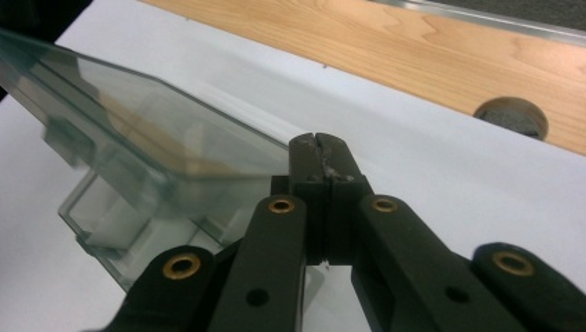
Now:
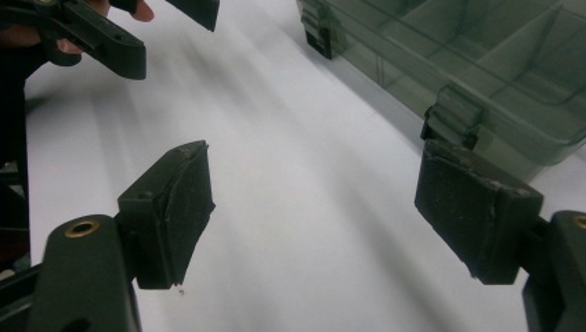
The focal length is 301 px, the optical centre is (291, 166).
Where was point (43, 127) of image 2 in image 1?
out of view
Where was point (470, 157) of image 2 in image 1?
on the gripper
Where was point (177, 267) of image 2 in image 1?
on the gripper
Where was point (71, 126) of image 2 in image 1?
out of view
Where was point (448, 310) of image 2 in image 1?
out of view
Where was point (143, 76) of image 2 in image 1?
moved
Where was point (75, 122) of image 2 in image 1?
out of view
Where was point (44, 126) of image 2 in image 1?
out of view
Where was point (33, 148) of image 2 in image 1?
out of view
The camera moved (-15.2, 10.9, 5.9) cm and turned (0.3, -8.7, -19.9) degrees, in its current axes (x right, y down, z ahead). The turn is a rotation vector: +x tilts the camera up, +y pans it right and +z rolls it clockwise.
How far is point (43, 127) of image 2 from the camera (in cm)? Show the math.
In image 1: out of view, so can't triangulate
Estimated depth ≈ 28.9 cm
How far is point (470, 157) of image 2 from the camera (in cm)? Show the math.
In image 1: it moves with the camera, so can't triangulate
Estimated depth ≈ 8.5 cm
